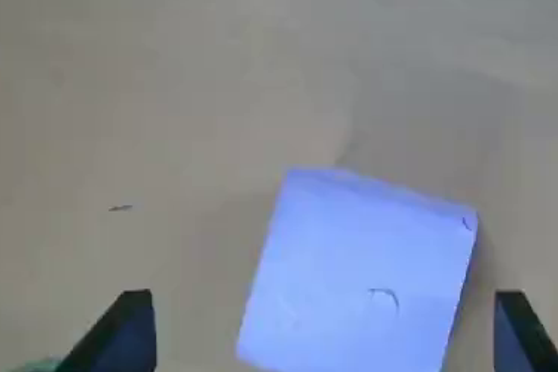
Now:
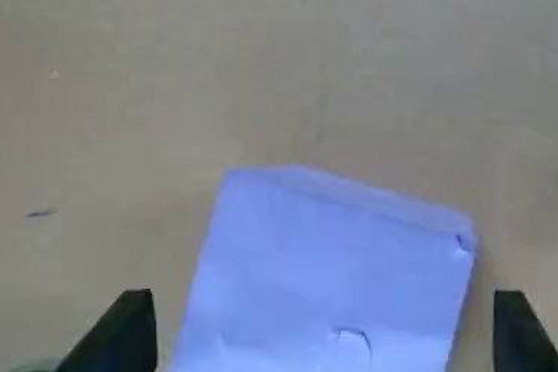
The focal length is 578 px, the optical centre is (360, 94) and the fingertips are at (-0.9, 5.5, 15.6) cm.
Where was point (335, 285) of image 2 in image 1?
[369, 257]
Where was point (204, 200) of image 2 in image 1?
[266, 196]
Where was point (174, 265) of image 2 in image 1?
[241, 248]
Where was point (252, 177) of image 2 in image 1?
[308, 176]
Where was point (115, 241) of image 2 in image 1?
[186, 232]
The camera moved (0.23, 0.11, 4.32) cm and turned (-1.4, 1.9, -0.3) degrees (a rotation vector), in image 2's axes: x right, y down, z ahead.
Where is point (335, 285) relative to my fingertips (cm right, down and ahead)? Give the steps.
In image 1: (369, 257)
Lens distortion: small
Corrected for the turn = (369, 257) rotated by (1.4, -1.9, 0.3) degrees = (349, 242)
Shift in y = 242 - 285 = -43 px
Pixels from centre = 242 - 94 = 148 px
Depth = (focal length · move down - pixels from centre · move ahead) / shift = (578 · 0.11 - 148 · 4.32) / (-43) = (63.58 - 639.36) / (-43) = -575.78 / (-43) = 13.4 cm
Right of the camera = (x - centre x) · depth / focal length = (335 - 360) · 13.4 / 578 = -0.6 cm
Down from the camera = (y - centre y) · depth / focal length = (285 - 94) · 13.4 / 578 = 4.4 cm
Offset = (right, down, depth) - fingertips = (-0.6, 4.4, 13.4) - (-0.9, 5.5, 15.6) = (0.3, -1.1, -2.2) cm
If I closed now, would that point be between the fingertips? maybe
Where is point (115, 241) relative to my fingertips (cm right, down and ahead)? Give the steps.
In image 1: (186, 232)
Lens distortion: small
Corrected for the turn = (186, 232) rotated by (1.4, -1.9, 0.3) degrees = (165, 218)
Shift in x = 165 - 115 = 50 px
Pixels from centre = 165 - 360 = -195 px
Depth = (focal length · move right - pixels from centre · move ahead) / shift = (578 · 0.23 - (-195) · 4.32) / 50 = (132.94 - (-842.4)) / 50 = 975.34 / 50 = 19.5 cm
Right of the camera = (x - centre x) · depth / focal length = (115 - 360) · 19.5 / 578 = -8.3 cm
Down from the camera = (y - centre y) · depth / focal length = (241 - 94) · 19.5 / 578 = 5.0 cm
Offset = (right, down, depth) - fingertips = (-8.3, 5.0, 19.5) - (-0.9, 5.5, 15.6) = (-7.4, -0.5, 3.9) cm
If I closed now, would that point be between the fingertips? no
